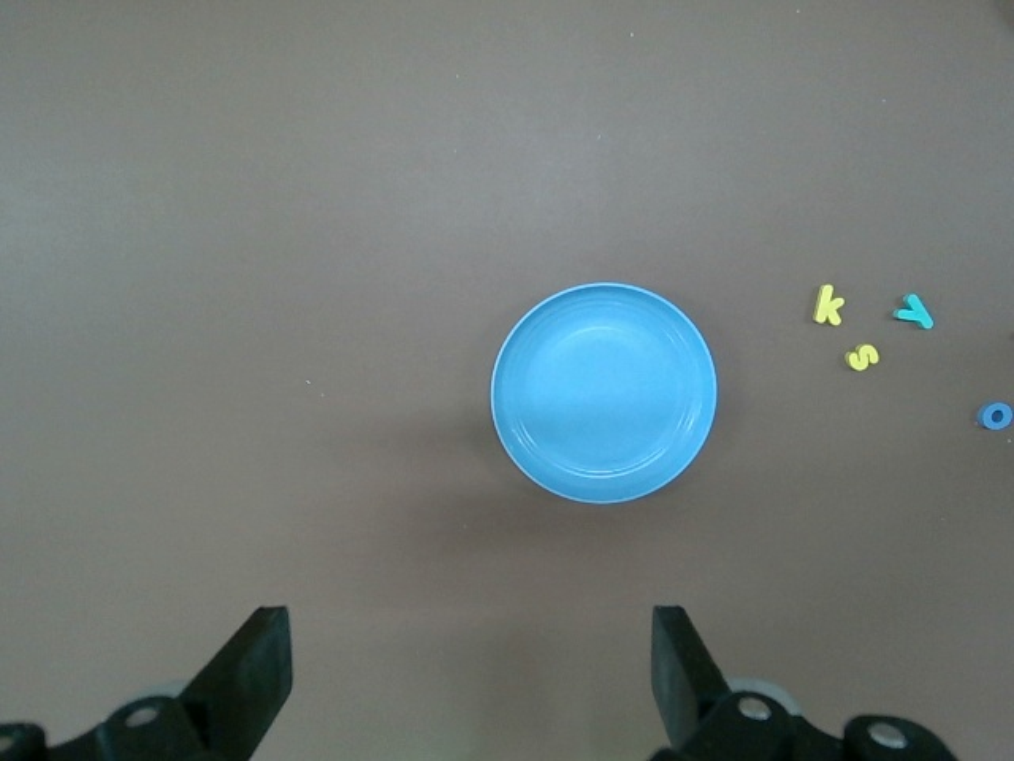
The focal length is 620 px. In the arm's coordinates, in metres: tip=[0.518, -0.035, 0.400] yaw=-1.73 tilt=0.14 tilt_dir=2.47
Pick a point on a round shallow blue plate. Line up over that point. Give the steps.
Round shallow blue plate: at (604, 395)
Spot straight below the gripper: (530, 364)
Error right in the image ≈ 0.066 m
Error up in the image ≈ -0.029 m
Image right, in the arm's axes = (cos(yaw), sin(yaw)) = (cos(-1.73), sin(-1.73)) = (-0.159, -0.987)
Image up, in the arm's axes = (-sin(yaw), cos(yaw)) = (0.987, -0.159)
Move = error right × image right + error up × image up = 0.066 × (-0.159, -0.987) + (-0.029) × (0.987, -0.159) = (-0.039, -0.061) m
Goal = tip + move = (0.518, -0.035) + (-0.039, -0.061) = (0.479, -0.096) m
Length of the move = √((-0.039)² + (-0.061)²) = 0.072 m
Lined up to begin with (within 0.02 m)? 0.072 ≥ 0.02, so no
